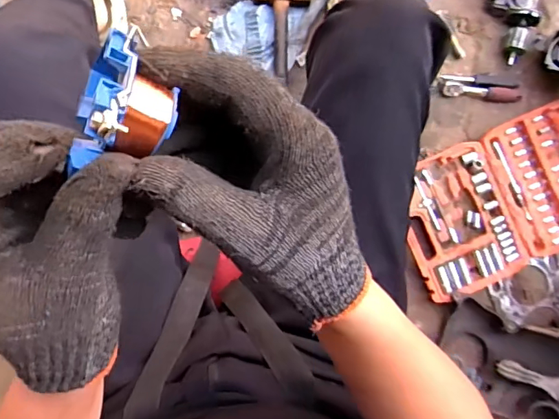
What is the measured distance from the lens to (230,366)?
1.491ft

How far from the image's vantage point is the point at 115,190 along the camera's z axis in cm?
18.8

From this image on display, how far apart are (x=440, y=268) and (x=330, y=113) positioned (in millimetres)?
497

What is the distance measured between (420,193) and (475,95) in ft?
0.644

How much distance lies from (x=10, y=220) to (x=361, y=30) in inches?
13.62

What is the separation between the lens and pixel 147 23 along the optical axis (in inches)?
33.50

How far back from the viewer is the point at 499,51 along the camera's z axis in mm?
868

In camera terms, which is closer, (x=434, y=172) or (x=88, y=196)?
(x=88, y=196)

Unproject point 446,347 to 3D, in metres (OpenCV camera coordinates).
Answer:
(0.302, 0.250, 0.885)

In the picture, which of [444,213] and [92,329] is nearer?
[92,329]

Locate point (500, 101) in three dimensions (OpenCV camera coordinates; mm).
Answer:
(389, -190, 870)

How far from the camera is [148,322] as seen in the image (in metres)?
0.489

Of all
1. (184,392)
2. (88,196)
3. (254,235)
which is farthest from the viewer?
(184,392)

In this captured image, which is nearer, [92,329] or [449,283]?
[92,329]

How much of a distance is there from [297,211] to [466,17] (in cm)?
81.1

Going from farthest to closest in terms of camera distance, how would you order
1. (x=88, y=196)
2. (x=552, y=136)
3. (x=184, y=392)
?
(x=552, y=136)
(x=184, y=392)
(x=88, y=196)

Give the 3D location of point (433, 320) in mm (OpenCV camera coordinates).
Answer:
(276, 199, 878)

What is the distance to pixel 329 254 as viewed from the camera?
9.06 inches

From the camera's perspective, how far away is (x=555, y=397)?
2.822 ft

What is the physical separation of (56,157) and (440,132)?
799mm

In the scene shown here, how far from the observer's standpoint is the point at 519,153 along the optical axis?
2.815 ft

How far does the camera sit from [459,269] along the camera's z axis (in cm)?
85.9
